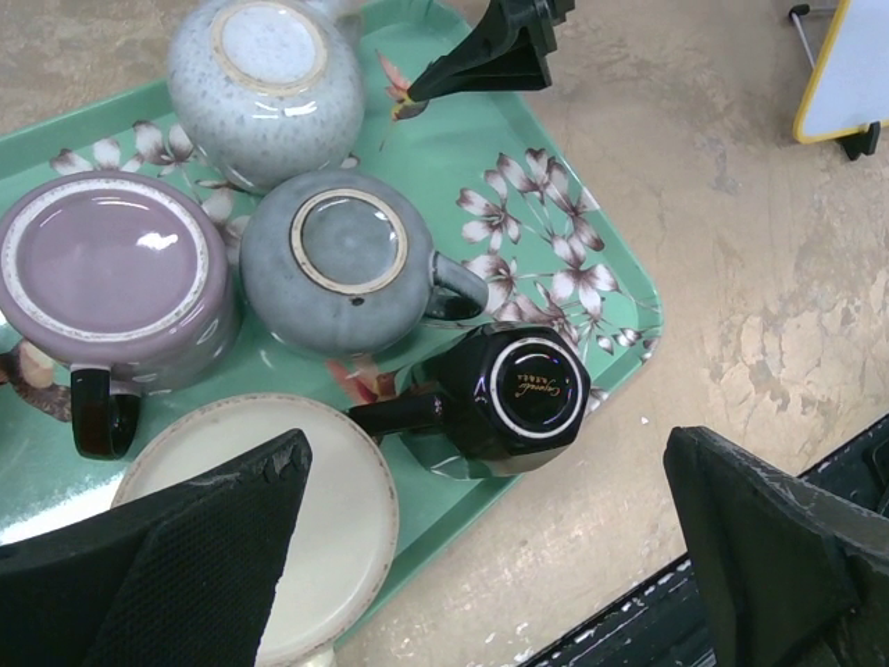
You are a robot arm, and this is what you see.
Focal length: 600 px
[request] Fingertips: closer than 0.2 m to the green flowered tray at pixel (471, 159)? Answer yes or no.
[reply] No
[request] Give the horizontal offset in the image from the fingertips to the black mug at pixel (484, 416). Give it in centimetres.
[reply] Left 1.3 cm
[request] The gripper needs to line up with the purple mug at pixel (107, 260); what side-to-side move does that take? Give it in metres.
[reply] Left 0.163 m
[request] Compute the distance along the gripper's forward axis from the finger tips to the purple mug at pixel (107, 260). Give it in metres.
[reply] 0.103 m
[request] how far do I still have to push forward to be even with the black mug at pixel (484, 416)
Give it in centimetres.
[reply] 7.4 cm
